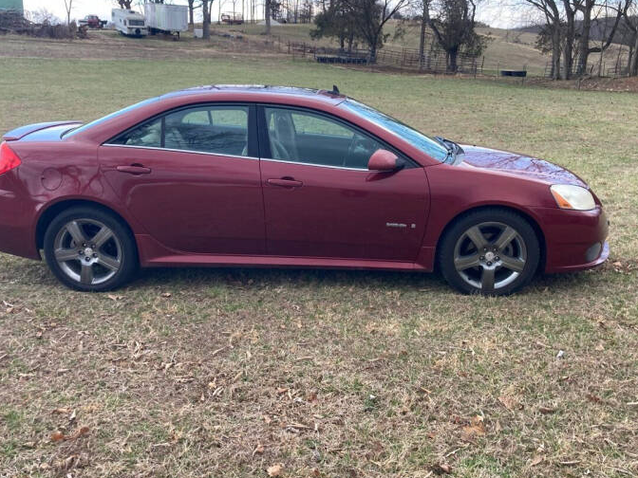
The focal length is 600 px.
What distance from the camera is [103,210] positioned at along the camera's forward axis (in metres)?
4.38

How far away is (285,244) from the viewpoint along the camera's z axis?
174 inches

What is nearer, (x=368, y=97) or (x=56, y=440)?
(x=56, y=440)

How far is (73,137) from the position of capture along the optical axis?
4434 millimetres

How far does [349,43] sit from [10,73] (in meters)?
31.4

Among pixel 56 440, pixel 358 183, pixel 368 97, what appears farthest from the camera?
pixel 368 97

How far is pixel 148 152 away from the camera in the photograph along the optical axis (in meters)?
4.34

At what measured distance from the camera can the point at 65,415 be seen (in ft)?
9.89

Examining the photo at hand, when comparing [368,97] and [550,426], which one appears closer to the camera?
[550,426]

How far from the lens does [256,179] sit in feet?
14.0

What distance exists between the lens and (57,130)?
15.9 ft

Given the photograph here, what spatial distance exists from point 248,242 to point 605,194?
200 inches

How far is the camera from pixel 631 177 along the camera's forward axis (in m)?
8.41

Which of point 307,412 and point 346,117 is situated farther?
point 346,117

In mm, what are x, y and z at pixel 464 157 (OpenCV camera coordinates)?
(1153, -642, 4724)

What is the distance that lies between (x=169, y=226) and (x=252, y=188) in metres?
0.69

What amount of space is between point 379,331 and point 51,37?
53645 mm

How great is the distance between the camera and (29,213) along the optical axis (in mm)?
4374

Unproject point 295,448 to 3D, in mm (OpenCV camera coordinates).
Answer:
(-110, 988, 2802)

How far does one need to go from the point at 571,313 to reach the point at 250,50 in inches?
2057

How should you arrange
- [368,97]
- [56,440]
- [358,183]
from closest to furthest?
[56,440]
[358,183]
[368,97]

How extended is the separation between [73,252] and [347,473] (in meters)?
2.83

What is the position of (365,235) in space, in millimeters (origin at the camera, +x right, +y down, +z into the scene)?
(336, -24, 4345)
